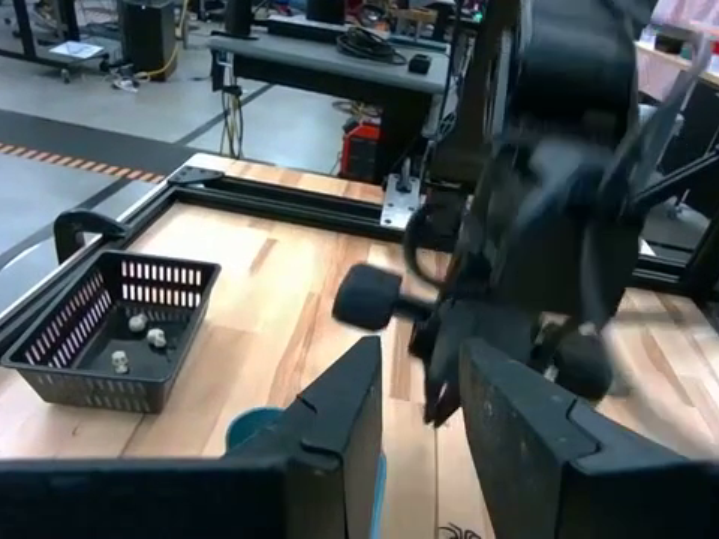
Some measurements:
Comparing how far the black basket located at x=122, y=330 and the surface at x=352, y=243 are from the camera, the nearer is the black basket located at x=122, y=330.
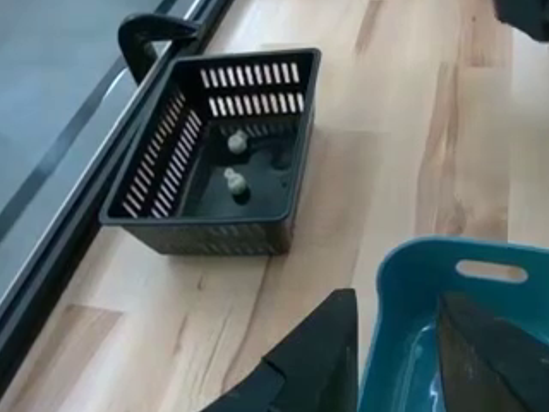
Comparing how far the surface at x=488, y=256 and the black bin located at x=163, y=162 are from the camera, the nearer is the surface at x=488, y=256.
